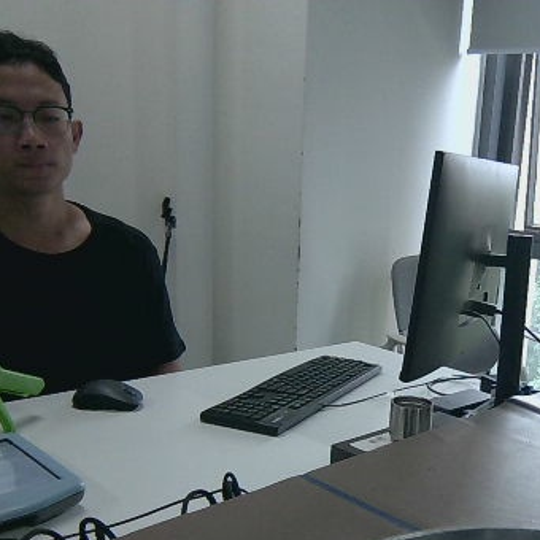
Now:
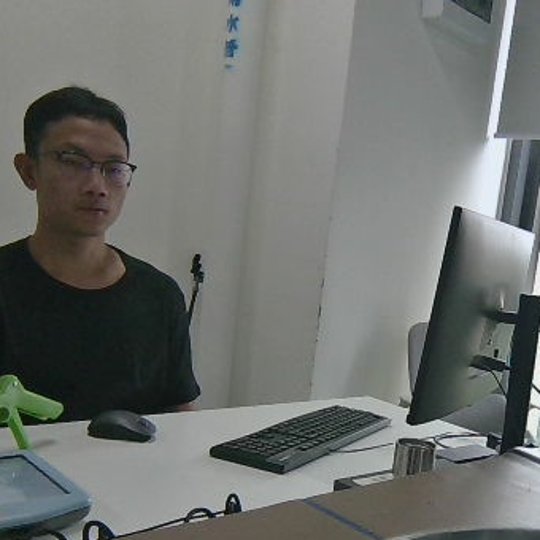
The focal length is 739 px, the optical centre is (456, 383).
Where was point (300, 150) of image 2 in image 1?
[265, 81]
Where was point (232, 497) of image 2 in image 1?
[229, 476]
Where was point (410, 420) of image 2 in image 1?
[404, 376]
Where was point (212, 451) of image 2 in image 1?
[202, 417]
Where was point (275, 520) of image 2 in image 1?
[276, 502]
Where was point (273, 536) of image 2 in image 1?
[276, 521]
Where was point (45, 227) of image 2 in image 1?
out of view
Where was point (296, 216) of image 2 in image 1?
[266, 153]
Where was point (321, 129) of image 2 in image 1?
[285, 57]
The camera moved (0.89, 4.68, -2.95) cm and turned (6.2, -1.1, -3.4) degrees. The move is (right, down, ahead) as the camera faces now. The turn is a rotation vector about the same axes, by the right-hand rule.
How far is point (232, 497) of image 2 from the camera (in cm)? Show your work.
Match in image 1: (229, 476)
Lens distortion: small
Without the rotation = (229, 476) rotated by (-6.2, 1.1, 3.4) degrees = (233, 544)
Shift in y = 544 − 497 = 47 px
Pixels from centre = 544 − 383 = 161 px
Depth = (focal length × move down − pixels from centre × move ahead) ÷ shift = (739 × 4.68 − 161 × (-2.95)) ÷ 47 = (3458.52 − (-474.95)) ÷ 47 = 3933.47 ÷ 47 = 83.7 cm
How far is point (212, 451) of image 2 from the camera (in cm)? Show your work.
Match in image 1: (202, 417)
Lens distortion: small
Without the rotation = (202, 417) rotated by (-6.2, 1.1, 3.4) degrees = (211, 482)
Shift in y = 482 − 451 = 31 px
Pixels from centre = 482 − 383 = 99 px
Depth = (focal length × move down − pixels from centre × move ahead) ÷ shift = (739 × 4.68 − 99 × (-2.95)) ÷ 31 = (3458.52 − (-292.05)) ÷ 31 = 3750.57 ÷ 31 = 121.0 cm
